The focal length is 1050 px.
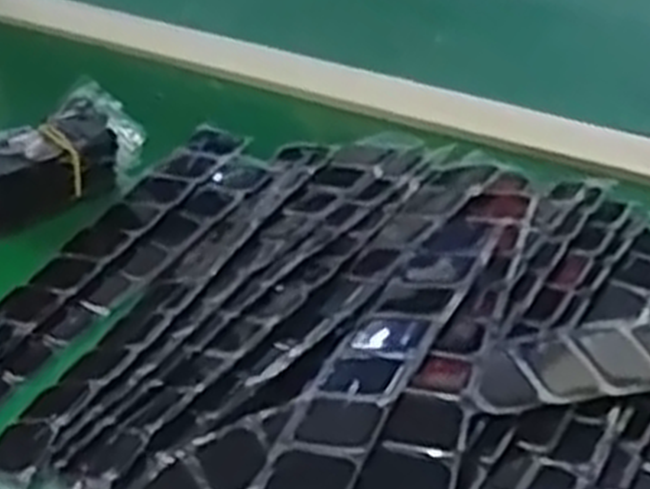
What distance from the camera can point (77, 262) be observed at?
1.969 ft

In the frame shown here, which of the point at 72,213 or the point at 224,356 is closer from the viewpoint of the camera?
the point at 224,356

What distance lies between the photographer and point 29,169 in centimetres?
60.8

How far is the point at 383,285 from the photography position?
0.57m

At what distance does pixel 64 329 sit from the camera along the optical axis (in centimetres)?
56.7

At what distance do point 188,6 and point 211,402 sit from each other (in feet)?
1.51

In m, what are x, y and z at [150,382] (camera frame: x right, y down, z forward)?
(-0.086, 0.069, 0.513)

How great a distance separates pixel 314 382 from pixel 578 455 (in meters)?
0.12

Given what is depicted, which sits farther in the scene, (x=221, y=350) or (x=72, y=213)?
(x=72, y=213)

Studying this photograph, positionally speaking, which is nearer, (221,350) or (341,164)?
(221,350)

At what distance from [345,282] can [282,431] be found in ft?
0.42

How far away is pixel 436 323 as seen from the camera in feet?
1.75

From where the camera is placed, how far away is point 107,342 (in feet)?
1.82

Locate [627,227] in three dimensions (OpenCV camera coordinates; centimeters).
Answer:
(16.8, -0.9, 63.4)

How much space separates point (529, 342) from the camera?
0.54 m

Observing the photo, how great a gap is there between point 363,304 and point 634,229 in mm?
174

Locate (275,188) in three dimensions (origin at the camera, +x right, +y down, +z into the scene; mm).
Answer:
(-32, -35, 672)

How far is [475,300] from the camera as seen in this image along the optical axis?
0.55 meters

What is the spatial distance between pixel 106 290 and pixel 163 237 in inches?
2.31

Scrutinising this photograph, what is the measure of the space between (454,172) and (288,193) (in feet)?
0.34

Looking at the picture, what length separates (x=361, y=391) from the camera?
491 mm
